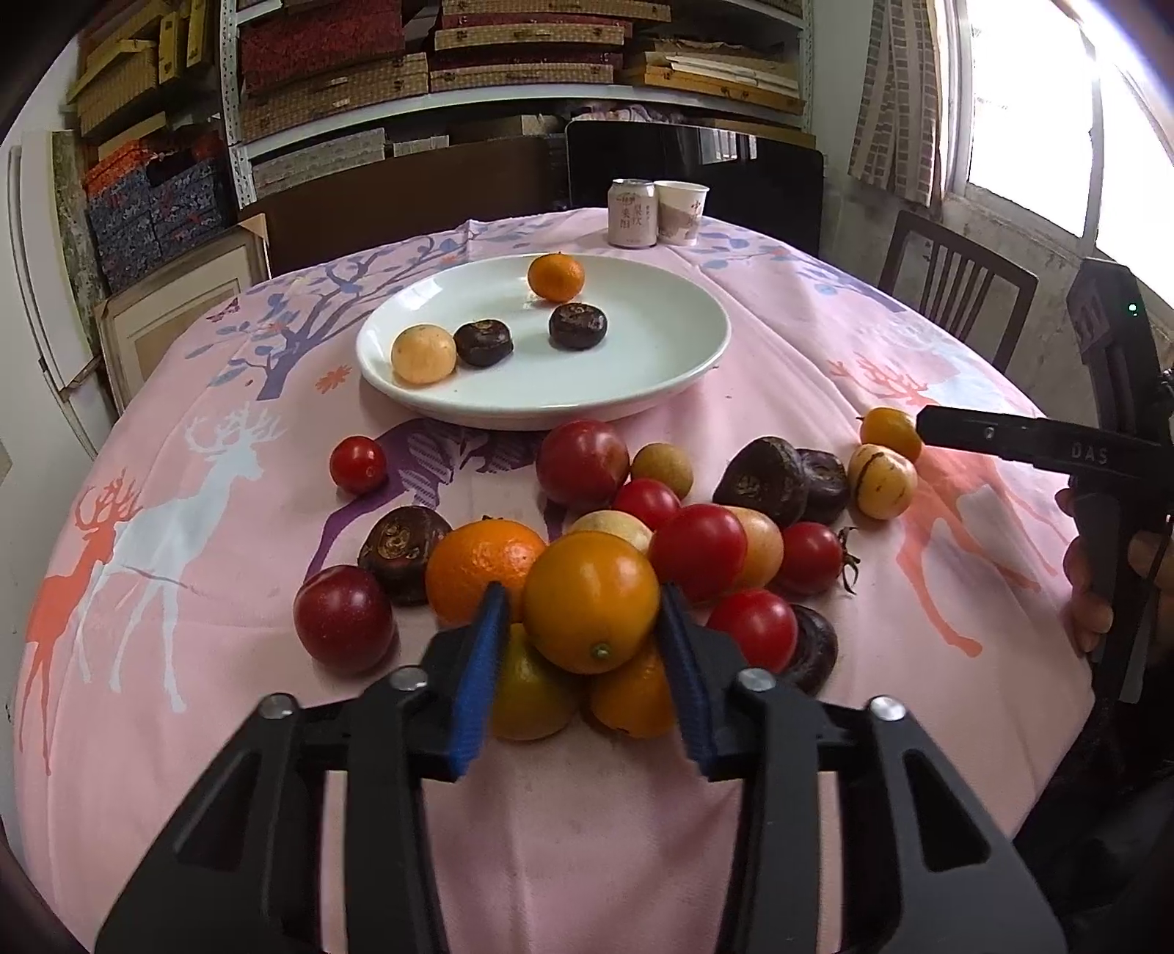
The top orange fruit @ (591, 601) is the target; the vertical direction the mandarin @ (555, 277) needs to travel in the image is down.
In image terms, the vertical direction the top orange fruit @ (591, 601) must move to reach the paper cup @ (680, 211) is up.
The way the drink can @ (630, 213) must go, vertically in the frame, to land at the top orange fruit @ (591, 601) is down.
depth from camera, the top orange fruit @ (591, 601) vs the paper cup @ (680, 211): closer
